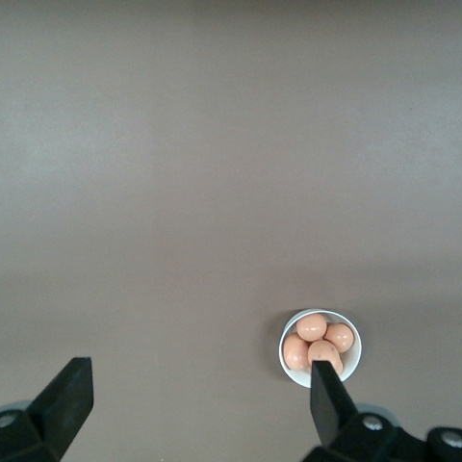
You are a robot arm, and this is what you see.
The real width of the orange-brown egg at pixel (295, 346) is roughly 3.4 cm.
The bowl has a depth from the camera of 54.5 cm.
